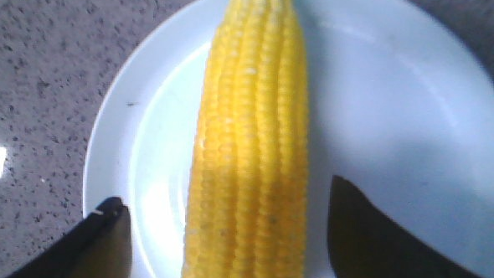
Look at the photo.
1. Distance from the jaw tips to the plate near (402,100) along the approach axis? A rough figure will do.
0.07 m or so.
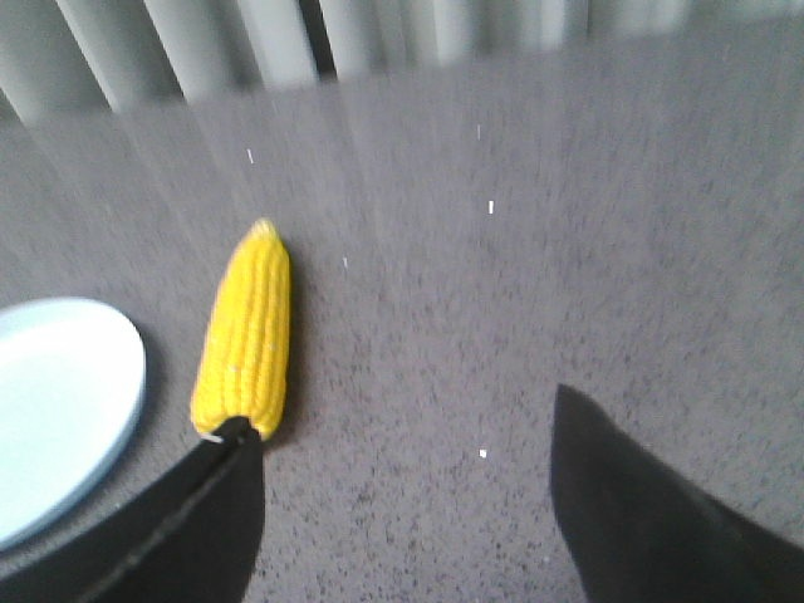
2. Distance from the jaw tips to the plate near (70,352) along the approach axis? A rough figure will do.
0.29 m or so.
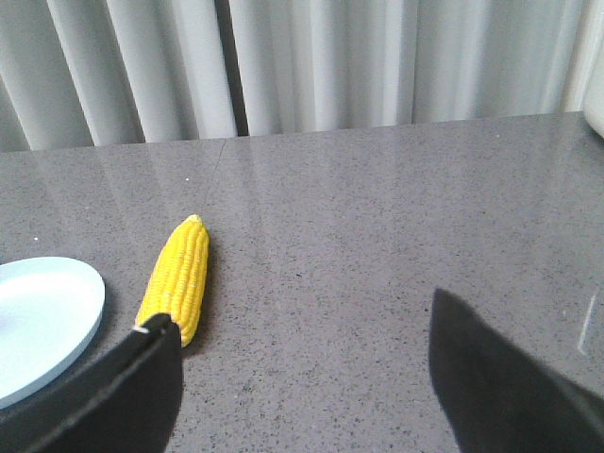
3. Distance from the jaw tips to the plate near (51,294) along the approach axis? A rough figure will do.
0.31 m or so.
